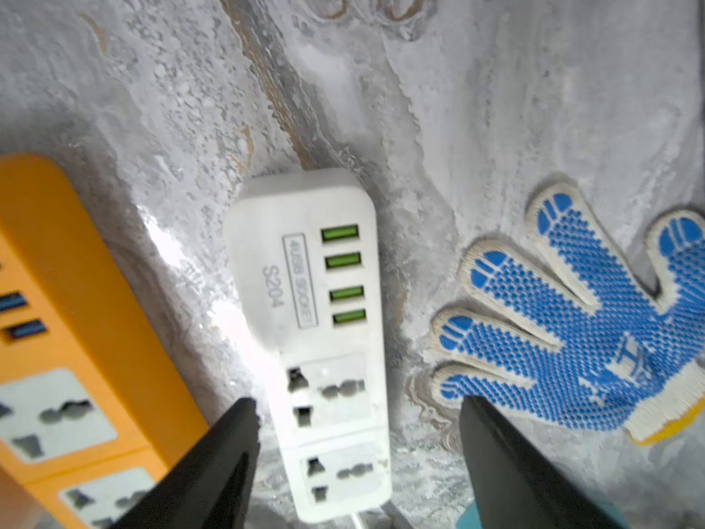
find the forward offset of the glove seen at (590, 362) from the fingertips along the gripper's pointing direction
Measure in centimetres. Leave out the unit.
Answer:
7
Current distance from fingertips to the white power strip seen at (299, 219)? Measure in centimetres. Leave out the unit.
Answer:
6
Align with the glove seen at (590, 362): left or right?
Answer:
right
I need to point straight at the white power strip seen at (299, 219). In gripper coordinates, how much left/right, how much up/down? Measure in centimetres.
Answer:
2 left, 5 up
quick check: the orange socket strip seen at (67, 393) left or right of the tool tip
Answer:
left
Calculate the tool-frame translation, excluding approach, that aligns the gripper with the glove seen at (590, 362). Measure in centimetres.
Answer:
14 right, 5 down
